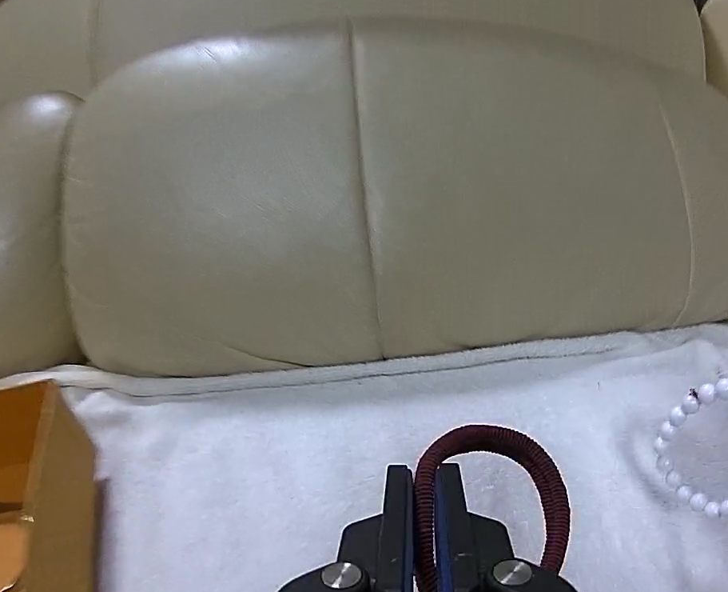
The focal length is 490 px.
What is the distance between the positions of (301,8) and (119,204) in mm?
242

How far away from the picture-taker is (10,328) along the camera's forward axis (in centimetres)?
33.0

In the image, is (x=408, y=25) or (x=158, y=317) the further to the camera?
(x=408, y=25)

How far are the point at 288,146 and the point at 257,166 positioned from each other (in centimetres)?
2.5

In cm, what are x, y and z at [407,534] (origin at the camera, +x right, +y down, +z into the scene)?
(0.8, 4.6, 8.8)

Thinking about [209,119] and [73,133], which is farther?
[73,133]

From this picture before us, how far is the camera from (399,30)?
35.8cm

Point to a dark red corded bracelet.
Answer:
(534, 474)

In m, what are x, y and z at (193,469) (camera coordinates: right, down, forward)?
(-0.102, 0.098, 0.263)

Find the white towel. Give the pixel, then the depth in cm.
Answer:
[270, 484], 25.3 cm

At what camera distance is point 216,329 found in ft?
1.064

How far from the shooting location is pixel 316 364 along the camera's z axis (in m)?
0.330

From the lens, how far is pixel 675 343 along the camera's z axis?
1.153ft

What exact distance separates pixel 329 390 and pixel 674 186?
33.0 cm

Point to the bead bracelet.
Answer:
[710,456]

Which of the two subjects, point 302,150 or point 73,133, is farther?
point 73,133

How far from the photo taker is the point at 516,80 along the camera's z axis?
34.4 centimetres

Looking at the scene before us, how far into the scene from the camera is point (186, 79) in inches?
13.51

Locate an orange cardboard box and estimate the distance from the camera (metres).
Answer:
(46, 484), 0.183 metres

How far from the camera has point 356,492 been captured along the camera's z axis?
0.813 feet

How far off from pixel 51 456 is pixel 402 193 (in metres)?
0.259
